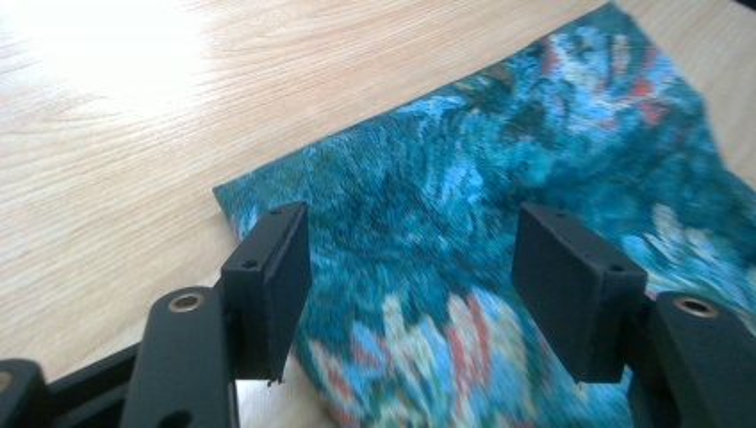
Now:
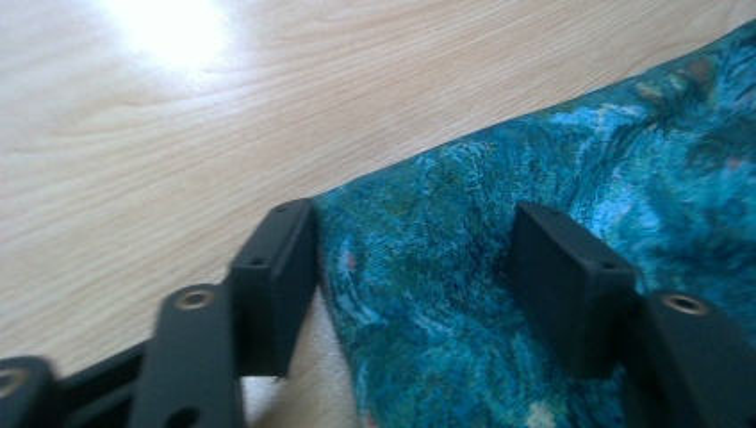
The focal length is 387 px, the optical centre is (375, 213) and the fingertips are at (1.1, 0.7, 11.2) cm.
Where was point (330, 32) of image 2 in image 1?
[269, 46]
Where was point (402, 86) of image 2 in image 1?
[324, 86]
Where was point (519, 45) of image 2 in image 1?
[414, 57]
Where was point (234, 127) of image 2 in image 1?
[193, 116]
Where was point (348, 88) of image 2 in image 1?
[282, 88]
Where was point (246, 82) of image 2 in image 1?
[202, 83]
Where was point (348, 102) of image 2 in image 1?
[282, 98]
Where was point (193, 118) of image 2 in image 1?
[160, 109]
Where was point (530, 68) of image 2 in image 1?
[421, 74]
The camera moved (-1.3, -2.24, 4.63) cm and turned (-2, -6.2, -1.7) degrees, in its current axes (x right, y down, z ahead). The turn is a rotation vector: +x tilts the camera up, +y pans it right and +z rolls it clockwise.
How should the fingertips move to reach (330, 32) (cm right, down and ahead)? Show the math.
Match in image 1: (269, 46)
Lens distortion: small, but there's too little parallax to triangulate reliably
Depth by eye ≈ 15.8 cm
Right of the camera = (x - centre x) * depth / focal length = (330 - 375) * 15.8 / 387 = -1.8 cm
Down from the camera = (y - centre y) * depth / focal length = (32 - 213) * 15.8 / 387 = -7.4 cm
Offset = (right, down, depth) - fingertips = (-1.8, -7.4, 15.8) - (1.1, 0.7, 11.2) = (-2.9, -8.1, 4.6) cm
Would closing now pinch that exact spot? no
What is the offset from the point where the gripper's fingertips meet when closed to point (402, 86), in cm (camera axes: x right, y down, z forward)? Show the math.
Match in image 1: (324, 86)
Lens distortion: small
With the camera's turn undone = (324, 86) rotated by (2, 6.2, 1.7) degrees = (370, 71)
Disparity in x = 370 - 402 = -32 px
Pixels from centre = 370 - 375 = -5 px
Depth = (focal length * move right - pixels from centre * move ahead) / disparity = (387 * (-1.3) - (-5) * 4.63) / (-32) = (-503.1 - (-23.15)) / (-32) = -479.95 / (-32) = 15.0 cm
Right of the camera = (x - centre x) * depth / focal length = (402 - 375) * 15.0 / 387 = 1.0 cm
Down from the camera = (y - centre y) * depth / focal length = (86 - 213) * 15.0 / 387 = -4.9 cm
Offset = (right, down, depth) - fingertips = (1.0, -4.9, 15.0) - (1.1, 0.7, 11.2) = (-0.1, -5.6, 3.8) cm
Would closing now pinch that exact spot? no
